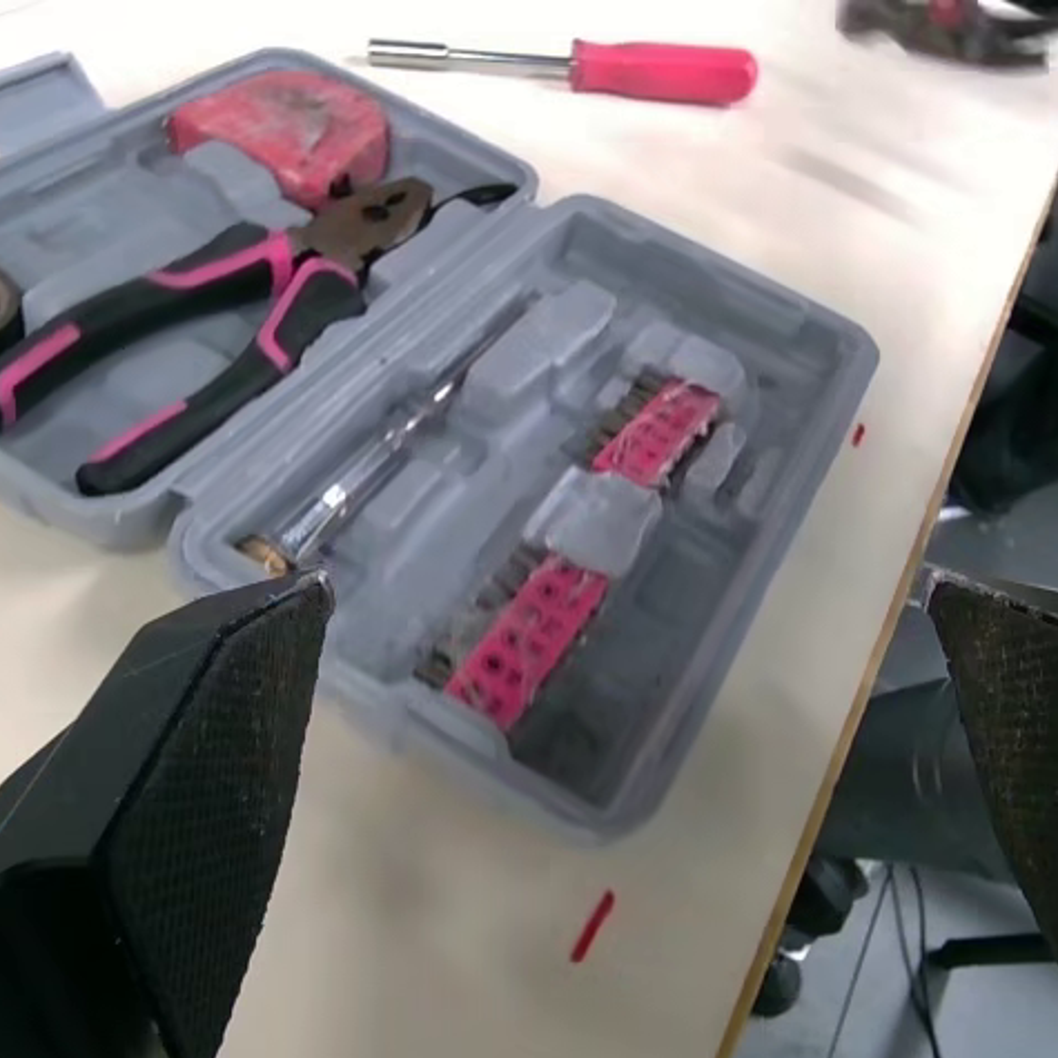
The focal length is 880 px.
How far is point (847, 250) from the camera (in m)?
0.362
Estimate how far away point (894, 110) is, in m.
0.449
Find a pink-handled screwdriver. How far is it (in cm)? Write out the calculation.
Position in the image: (651, 72)
Endpoints: (368, 52), (757, 78)
Apparent size = sqrt((757 - 368)^2 + (78 - 52)^2) = 390 px
True size ≈ 17.7 cm
Depth = focal length * true size / apparent size = 880 * 17.7 / 390 = 39.9 cm
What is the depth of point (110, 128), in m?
0.276
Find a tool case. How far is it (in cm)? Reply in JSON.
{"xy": [87, 201], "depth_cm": 26.6}
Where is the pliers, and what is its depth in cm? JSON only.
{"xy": [310, 266], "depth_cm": 25.6}
